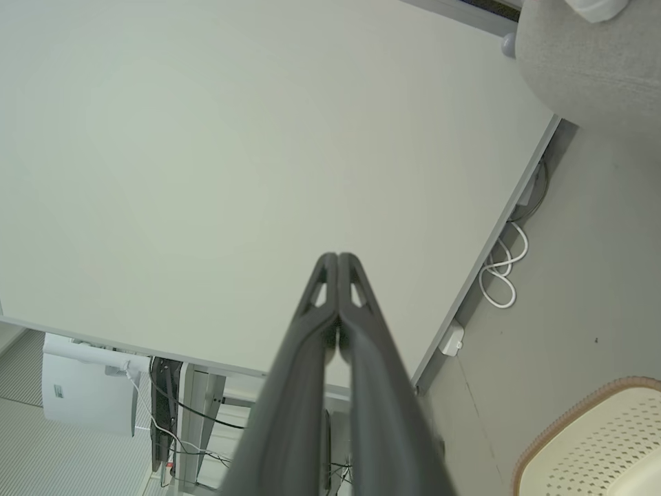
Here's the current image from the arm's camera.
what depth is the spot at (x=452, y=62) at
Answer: About 61.7 centimeters.
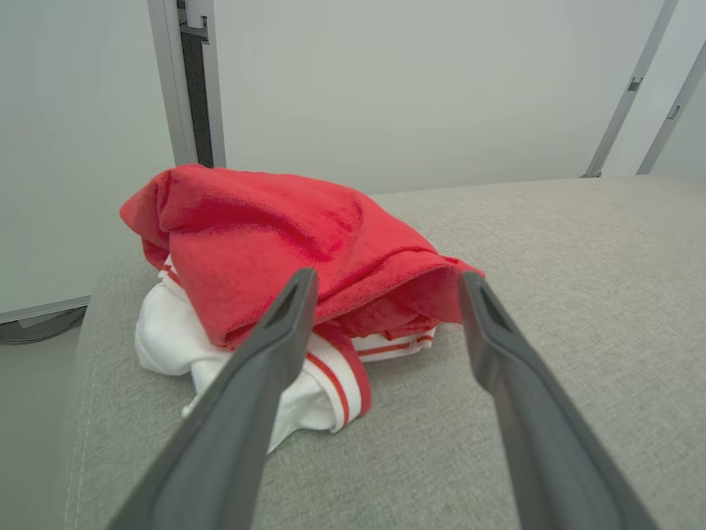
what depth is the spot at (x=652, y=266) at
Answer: About 31.3 centimeters.
